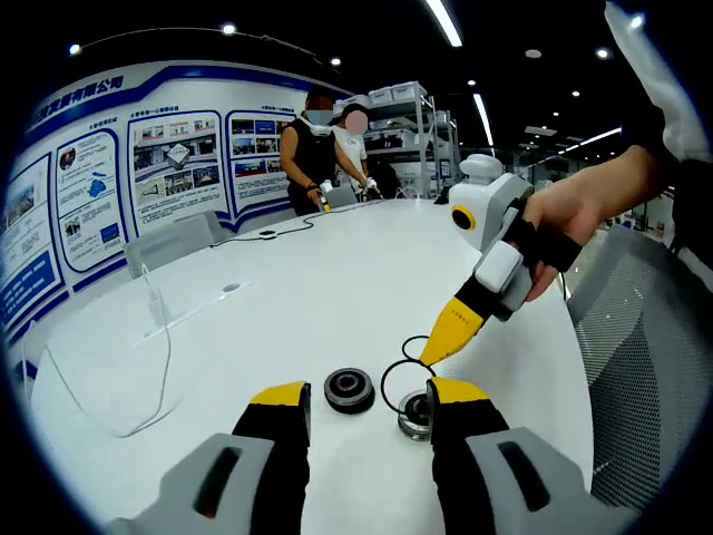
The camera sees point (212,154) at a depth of 164 cm.
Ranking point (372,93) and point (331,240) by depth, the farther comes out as point (372,93).
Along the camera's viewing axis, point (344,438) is 15 cm out.
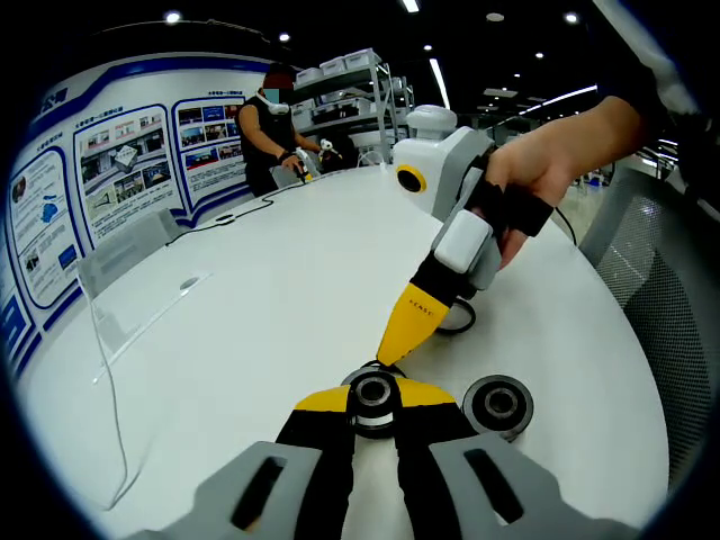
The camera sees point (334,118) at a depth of 207 cm.
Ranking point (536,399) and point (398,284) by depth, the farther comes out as point (398,284).
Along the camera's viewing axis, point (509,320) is 17 cm out.
